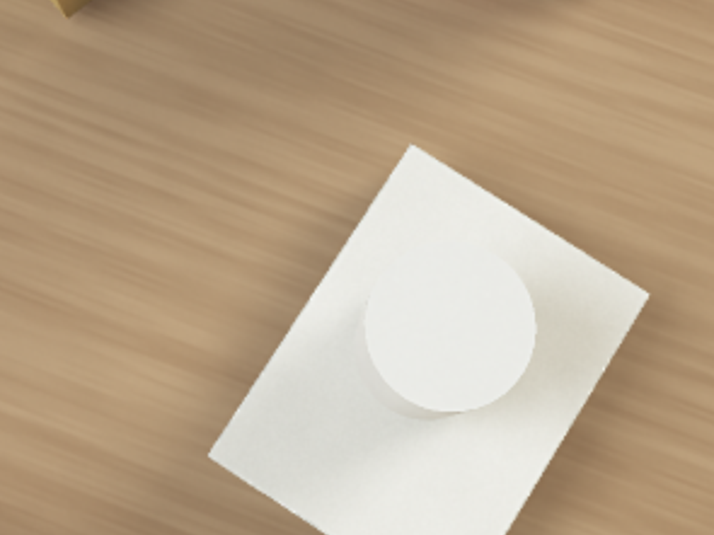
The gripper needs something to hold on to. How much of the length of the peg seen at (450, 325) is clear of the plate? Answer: roughly 5 centimetres
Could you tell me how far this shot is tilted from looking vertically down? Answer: roughly 9°
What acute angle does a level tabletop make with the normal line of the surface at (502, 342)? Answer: roughly 90°
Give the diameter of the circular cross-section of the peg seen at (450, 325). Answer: roughly 3 centimetres
